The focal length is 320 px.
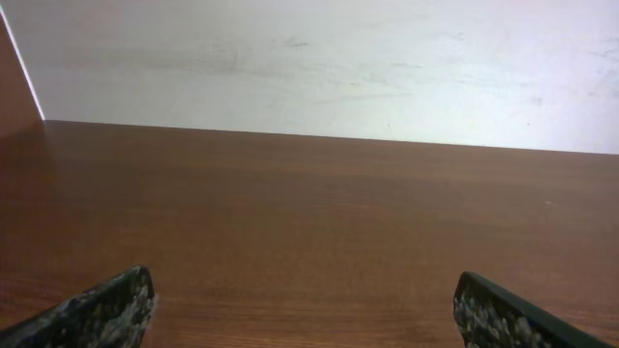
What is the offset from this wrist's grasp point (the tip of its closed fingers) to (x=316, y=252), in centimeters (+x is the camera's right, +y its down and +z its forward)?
(0.8, 5.3, 25.6)

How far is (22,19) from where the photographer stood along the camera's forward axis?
1.812ft

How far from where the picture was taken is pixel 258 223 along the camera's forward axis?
390 mm

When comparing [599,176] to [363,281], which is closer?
[363,281]

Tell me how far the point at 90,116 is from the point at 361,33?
560 millimetres

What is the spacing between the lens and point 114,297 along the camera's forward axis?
0.246 feet

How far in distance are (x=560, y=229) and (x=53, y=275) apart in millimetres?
588

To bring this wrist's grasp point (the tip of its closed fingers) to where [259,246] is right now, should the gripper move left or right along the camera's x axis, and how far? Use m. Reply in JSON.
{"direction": "left", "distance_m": 0.056}

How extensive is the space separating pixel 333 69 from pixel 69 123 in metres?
0.54

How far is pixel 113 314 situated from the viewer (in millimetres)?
75

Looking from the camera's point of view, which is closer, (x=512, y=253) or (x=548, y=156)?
(x=512, y=253)

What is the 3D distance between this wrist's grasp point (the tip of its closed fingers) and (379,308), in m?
0.23

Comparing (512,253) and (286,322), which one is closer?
(286,322)

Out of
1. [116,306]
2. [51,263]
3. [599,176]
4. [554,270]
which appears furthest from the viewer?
[599,176]

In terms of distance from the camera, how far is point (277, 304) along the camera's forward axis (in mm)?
289

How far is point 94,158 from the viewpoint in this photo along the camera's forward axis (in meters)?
0.52

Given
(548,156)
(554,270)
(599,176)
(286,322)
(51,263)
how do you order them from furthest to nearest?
1. (548,156)
2. (599,176)
3. (554,270)
4. (51,263)
5. (286,322)

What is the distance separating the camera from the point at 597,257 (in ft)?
1.19

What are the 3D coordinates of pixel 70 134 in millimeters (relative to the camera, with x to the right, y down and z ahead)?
(-455, -76, 589)

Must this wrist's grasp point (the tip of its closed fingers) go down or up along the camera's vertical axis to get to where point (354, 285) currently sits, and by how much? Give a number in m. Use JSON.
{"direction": "down", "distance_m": 0.077}

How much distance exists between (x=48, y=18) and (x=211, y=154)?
0.38m

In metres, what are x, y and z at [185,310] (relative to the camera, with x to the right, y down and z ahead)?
(-0.112, 0.122, 0.279)

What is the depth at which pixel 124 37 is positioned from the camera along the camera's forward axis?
55.8 centimetres

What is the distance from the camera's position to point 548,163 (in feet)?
1.87

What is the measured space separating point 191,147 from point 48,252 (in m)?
0.28

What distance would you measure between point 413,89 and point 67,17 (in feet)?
2.07

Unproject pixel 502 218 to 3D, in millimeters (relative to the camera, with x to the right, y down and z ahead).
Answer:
(260, 60, 421)
